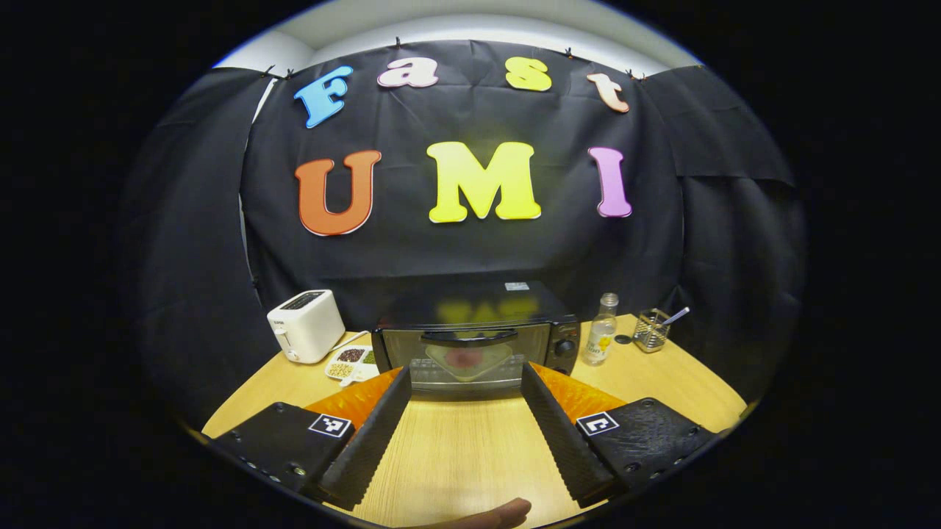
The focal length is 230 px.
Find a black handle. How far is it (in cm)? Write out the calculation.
Position in the image: (439, 339)
Opposite edges: (420, 340), (515, 337)
Apparent size = √((515 − 420)² + (340 − 337)²) = 95 px
True size ≈ 13.2 cm
Distance = focal length × true size ÷ apparent size = 230 × 13.2 ÷ 95 = 32.0 cm
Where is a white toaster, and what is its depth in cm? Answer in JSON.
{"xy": [305, 320], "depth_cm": 43.0}
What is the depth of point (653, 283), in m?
0.714
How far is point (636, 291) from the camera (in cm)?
71.9
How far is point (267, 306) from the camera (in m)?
0.614
